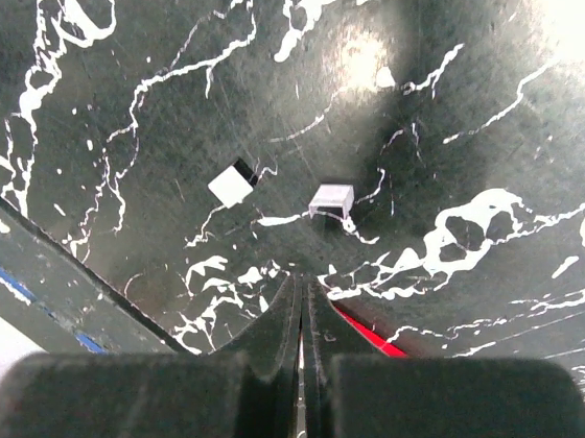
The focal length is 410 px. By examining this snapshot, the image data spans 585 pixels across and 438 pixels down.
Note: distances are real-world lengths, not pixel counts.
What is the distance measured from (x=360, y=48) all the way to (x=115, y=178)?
0.418ft

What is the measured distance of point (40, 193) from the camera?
0.22m

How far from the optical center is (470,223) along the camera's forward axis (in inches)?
5.63

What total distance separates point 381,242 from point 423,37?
75 mm

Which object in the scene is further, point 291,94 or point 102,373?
point 291,94

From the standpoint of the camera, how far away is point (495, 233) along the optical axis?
142 millimetres

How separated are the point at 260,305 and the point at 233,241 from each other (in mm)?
39

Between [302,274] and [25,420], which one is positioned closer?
[25,420]

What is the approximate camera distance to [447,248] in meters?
0.15

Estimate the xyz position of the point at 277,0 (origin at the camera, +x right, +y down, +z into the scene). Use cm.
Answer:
(-0.5, -6.6, 12.6)

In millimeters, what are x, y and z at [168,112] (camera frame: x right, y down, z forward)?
(-48, -42, 162)

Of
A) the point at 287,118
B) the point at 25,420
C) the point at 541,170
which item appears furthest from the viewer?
the point at 287,118

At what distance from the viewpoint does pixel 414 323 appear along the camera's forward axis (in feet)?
0.58

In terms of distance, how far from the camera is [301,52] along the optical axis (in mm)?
132

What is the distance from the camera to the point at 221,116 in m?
0.15

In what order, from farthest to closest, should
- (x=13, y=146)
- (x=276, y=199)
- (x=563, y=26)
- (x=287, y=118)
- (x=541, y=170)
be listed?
(x=13, y=146) → (x=276, y=199) → (x=287, y=118) → (x=541, y=170) → (x=563, y=26)

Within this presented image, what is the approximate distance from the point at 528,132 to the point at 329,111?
6.2cm

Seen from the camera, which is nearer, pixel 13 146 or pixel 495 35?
pixel 495 35

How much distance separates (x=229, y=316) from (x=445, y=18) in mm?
171

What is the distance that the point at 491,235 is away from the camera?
0.467ft

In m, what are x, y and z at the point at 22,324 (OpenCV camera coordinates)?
(-0.206, 0.081, 0.315)

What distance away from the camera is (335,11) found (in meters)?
0.12

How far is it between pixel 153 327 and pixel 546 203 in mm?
229
